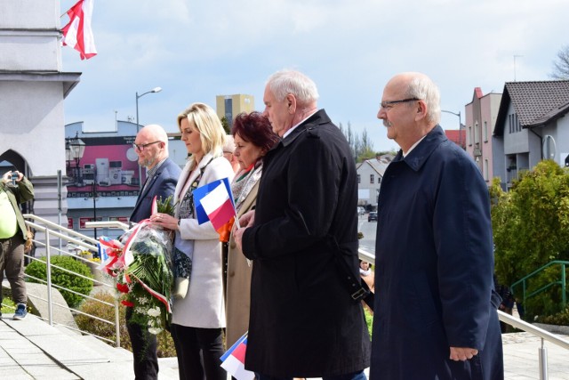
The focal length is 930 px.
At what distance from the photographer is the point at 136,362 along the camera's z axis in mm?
5809

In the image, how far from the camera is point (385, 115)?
356 cm

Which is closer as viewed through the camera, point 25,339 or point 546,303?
point 25,339

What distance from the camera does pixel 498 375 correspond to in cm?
345

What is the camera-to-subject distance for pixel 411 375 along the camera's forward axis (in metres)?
3.35

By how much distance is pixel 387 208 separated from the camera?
3.59 metres

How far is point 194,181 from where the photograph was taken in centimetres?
529

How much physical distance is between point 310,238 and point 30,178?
2937cm

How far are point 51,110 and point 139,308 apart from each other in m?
28.6

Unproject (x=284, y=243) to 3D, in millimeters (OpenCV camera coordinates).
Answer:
(-2, 220, 3826)

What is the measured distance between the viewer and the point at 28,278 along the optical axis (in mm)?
15398

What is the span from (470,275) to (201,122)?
7.92ft

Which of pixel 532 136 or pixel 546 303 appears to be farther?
pixel 532 136

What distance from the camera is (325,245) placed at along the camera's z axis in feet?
12.8

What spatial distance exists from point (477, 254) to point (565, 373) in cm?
776

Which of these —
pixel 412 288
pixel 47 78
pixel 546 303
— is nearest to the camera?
pixel 412 288

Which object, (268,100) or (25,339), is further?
(25,339)

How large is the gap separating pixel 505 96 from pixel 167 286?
59769mm

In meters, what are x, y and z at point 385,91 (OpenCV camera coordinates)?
(0.39, -0.38, 3.58)

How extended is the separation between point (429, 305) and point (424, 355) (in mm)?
178

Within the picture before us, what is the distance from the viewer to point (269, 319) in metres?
3.96

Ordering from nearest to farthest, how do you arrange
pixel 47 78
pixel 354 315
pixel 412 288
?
pixel 412 288 → pixel 354 315 → pixel 47 78

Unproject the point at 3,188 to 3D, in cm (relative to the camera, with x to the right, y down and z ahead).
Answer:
(-311, -2, 1027)
